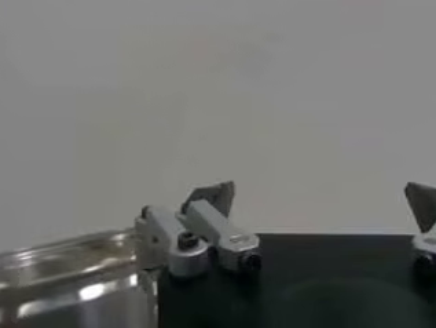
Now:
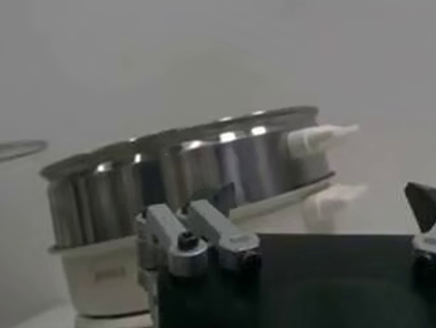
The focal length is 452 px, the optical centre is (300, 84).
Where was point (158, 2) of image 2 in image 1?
[85, 37]
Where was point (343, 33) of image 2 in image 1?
[287, 101]
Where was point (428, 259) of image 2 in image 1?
on the gripper
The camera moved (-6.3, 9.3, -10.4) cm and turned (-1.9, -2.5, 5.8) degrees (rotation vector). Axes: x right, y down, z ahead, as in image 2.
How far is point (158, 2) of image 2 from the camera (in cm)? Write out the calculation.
Match in image 1: (85, 37)
Lens distortion: small
With the camera's turn undone = (85, 37) rotated by (1.9, 2.5, -5.8) degrees = (104, 44)
Shift in x = 104 − 158 = -54 px
Pixels from centre = 104 − 300 = -196 px
Depth = (focal length × move right − pixels from centre × move ahead) / shift = (452 × (-6.3) − (-196) × (-10.4)) / (-54) = (-2847.6 − 2038.4) / (-54) = -4886 / (-54) = 90.5 cm
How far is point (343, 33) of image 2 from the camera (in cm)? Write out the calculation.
Match in image 1: (287, 101)
Lens distortion: small
With the camera's turn undone = (287, 101) rotated by (1.9, 2.5, -5.8) degrees = (308, 86)
Shift in y = 86 − 33 = 53 px
Pixels from centre = 86 − 84 = 2 px
Depth = (focal length × move down − pixels from centre × move ahead) / shift = (452 × 9.3 − 2 × (-10.4)) / 53 = (4203.6 − (-20.8)) / 53 = 4224.4 / 53 = 79.7 cm
